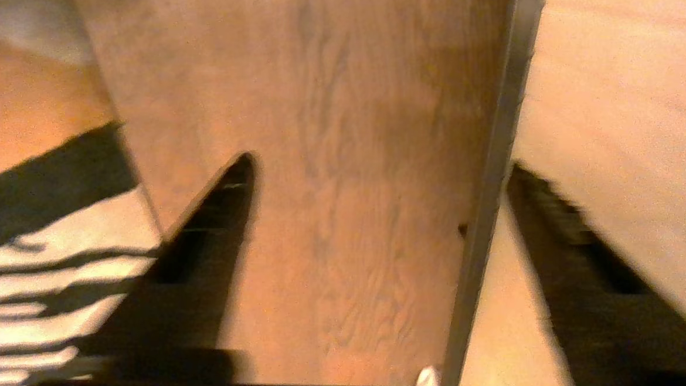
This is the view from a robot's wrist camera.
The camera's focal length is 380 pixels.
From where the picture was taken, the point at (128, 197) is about 48.8 centimetres away.
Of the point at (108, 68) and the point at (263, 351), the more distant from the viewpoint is the point at (263, 351).
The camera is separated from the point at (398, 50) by 41.3 centimetres.
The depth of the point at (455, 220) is 53.8 centimetres.
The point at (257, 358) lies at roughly 66.0 centimetres from the camera.
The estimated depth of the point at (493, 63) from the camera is 42.8 centimetres.
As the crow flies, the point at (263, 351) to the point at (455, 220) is 39.8 centimetres.
